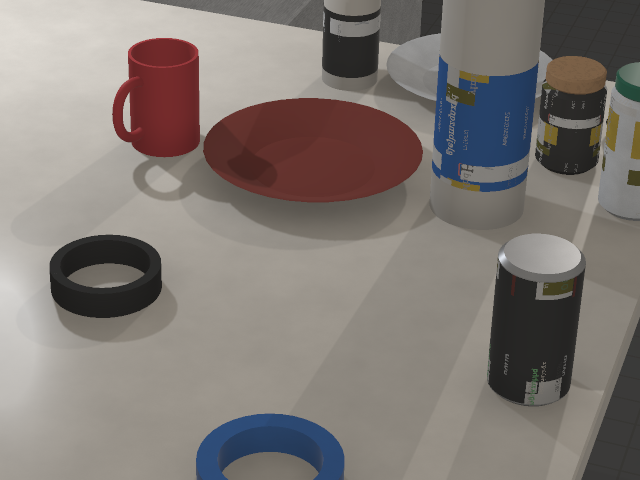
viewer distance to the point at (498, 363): 4 ft
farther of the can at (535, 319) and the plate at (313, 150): The plate
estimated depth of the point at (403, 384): 4 ft
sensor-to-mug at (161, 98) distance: 5 ft
